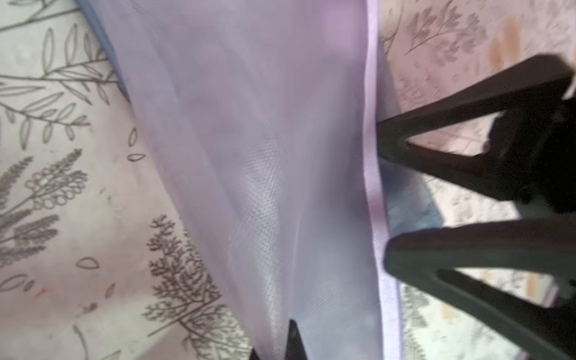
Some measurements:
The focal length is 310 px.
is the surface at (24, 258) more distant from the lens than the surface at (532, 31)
no
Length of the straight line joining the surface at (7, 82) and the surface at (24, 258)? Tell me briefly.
Somewhere around 4.1cm.
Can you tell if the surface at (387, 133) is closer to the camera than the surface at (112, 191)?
no
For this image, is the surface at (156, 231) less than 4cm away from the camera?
no
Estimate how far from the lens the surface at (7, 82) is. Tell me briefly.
7.2cm, roughly.
